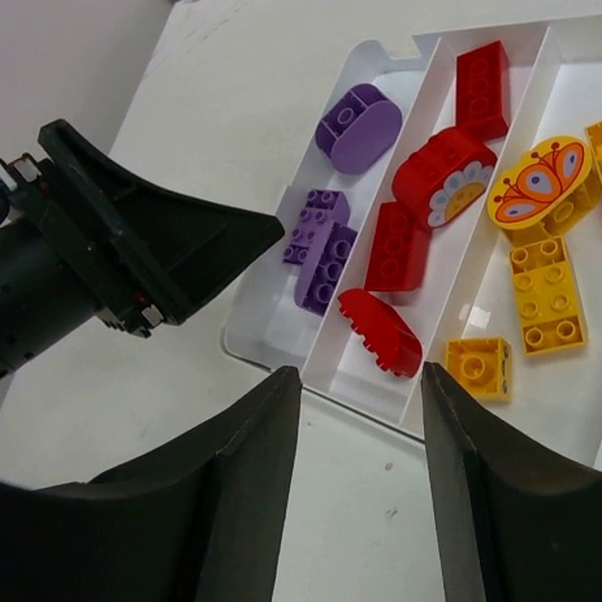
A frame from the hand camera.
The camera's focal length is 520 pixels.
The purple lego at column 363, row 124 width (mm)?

58 millimetres

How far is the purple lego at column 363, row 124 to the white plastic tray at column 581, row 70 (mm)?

148 millimetres

